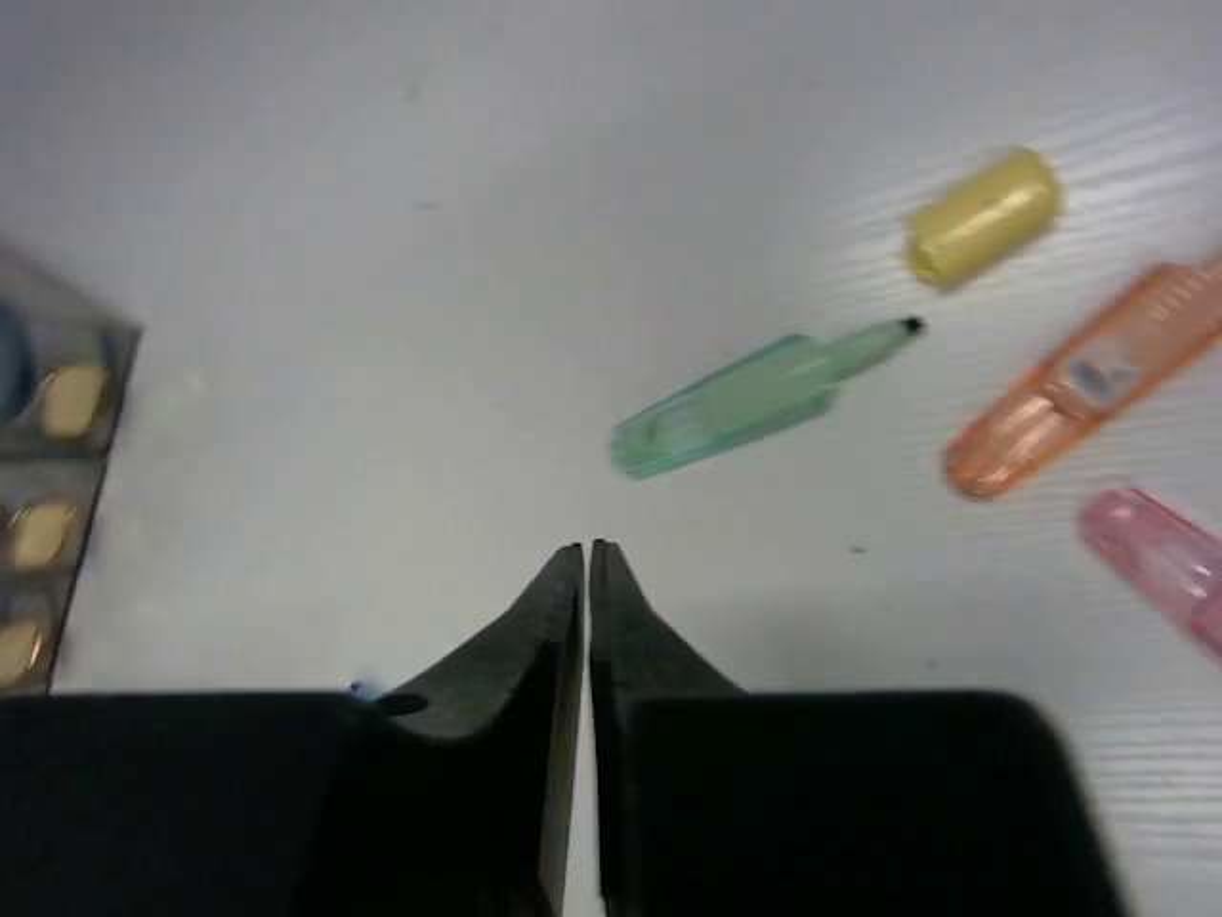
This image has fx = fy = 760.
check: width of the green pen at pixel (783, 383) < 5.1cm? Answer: Yes
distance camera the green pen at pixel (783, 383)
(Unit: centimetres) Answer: 25.7
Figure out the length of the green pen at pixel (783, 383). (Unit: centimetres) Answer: 12.1
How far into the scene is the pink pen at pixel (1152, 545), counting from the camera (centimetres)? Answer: 21.9
